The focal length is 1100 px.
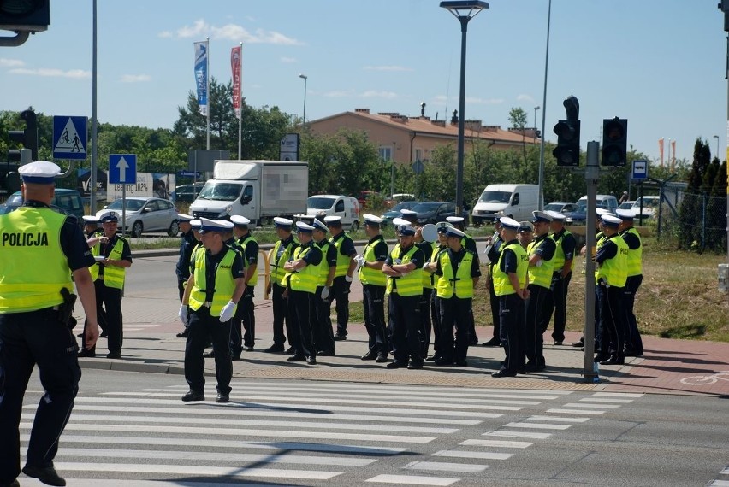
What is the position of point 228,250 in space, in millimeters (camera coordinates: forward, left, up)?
(10984, 1362, -73)

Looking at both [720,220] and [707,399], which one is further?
[720,220]

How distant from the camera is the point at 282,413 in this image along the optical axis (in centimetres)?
1017

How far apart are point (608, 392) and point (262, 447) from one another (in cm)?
550

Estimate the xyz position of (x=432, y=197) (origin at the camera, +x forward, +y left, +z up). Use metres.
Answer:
(65.44, -4.04, 2.72)

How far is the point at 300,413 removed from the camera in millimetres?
10211

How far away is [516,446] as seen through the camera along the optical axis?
871 cm

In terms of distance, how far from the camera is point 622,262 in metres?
14.8

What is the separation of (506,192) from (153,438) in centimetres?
4690

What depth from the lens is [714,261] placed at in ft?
92.4

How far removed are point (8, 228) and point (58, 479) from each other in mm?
1547

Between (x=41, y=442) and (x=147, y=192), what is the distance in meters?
49.9

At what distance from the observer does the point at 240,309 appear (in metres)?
15.6

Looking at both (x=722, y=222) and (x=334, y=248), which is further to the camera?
(x=722, y=222)

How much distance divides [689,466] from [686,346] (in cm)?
920

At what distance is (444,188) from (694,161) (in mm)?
31900

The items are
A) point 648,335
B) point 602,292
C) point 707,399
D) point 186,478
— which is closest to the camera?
point 186,478

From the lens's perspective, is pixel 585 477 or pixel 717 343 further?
pixel 717 343

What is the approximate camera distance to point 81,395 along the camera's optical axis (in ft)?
37.4

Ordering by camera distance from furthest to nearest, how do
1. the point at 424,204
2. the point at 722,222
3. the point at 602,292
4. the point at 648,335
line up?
the point at 424,204 → the point at 722,222 → the point at 648,335 → the point at 602,292

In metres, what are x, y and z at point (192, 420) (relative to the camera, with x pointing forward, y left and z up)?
(9.65, 1.50, -1.56)

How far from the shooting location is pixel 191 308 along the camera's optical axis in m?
10.8

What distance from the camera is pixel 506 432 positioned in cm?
939
